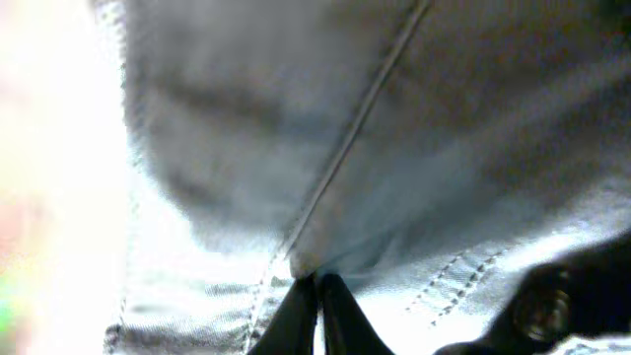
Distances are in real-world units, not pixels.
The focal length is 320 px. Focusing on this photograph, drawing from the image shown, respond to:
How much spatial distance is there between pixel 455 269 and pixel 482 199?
1.00 inches

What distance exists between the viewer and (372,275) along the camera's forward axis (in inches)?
3.84

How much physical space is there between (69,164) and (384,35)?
0.072 meters

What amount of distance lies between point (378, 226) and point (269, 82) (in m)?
0.048

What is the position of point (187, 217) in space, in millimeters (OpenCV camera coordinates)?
(-33, 10, 82)

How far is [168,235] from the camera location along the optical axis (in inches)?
3.30

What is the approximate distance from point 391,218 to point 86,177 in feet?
0.247

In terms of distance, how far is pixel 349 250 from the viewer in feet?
0.303

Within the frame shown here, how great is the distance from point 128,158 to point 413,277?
85 mm

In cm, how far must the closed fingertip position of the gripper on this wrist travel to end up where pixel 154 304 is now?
5.0

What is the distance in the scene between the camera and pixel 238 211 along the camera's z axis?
0.273 ft

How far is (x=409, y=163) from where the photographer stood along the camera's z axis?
0.079 meters

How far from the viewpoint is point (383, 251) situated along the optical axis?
93mm

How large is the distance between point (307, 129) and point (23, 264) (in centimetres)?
8.3

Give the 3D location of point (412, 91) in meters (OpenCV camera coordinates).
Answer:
(0.020, -0.019, 0.069)

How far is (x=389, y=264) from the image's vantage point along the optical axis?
9.5cm

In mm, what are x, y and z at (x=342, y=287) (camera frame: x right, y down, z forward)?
(6, 28, 82)

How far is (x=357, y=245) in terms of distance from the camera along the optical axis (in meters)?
0.091

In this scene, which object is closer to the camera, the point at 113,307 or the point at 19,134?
the point at 19,134

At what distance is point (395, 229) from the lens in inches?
3.50

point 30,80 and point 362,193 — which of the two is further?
point 362,193

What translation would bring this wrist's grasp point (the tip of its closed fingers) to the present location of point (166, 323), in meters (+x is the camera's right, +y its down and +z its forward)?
(-0.049, 0.014, 0.009)

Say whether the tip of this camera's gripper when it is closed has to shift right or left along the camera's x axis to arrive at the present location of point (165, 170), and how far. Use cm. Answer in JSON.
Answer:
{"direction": "left", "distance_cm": 3.5}
